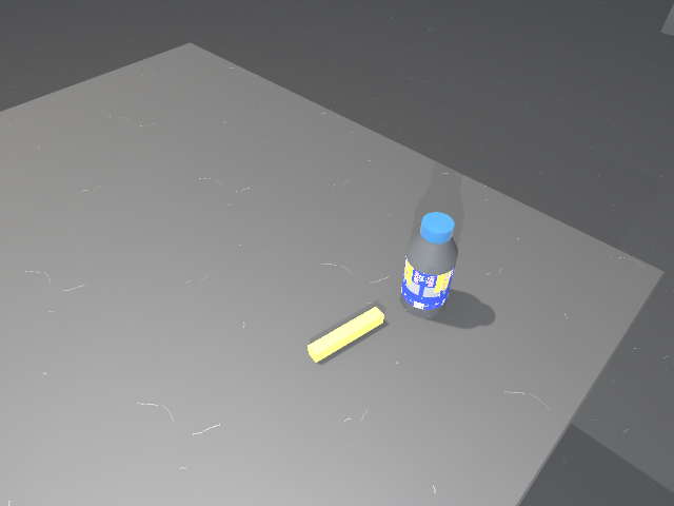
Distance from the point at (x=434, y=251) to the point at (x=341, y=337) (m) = 0.125
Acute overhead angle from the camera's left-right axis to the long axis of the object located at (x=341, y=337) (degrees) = 35
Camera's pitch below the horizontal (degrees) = 45
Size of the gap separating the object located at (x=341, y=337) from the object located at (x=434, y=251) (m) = 0.030
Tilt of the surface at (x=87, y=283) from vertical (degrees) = 90
